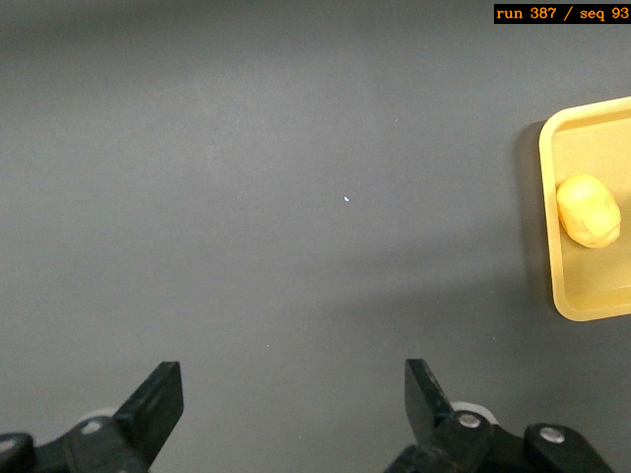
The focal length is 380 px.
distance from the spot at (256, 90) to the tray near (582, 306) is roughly 49.2 cm
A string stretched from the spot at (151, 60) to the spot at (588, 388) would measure 71.7 cm.
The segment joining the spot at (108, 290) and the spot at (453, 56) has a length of 53.3 cm.
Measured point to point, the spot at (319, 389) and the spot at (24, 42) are 57.9 cm apart.
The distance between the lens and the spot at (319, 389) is 52.8 cm.
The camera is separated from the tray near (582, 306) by 48.2 cm.
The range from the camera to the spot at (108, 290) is 51.1 cm.
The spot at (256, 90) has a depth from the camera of 46.7 cm.
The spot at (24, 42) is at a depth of 46.4 cm.
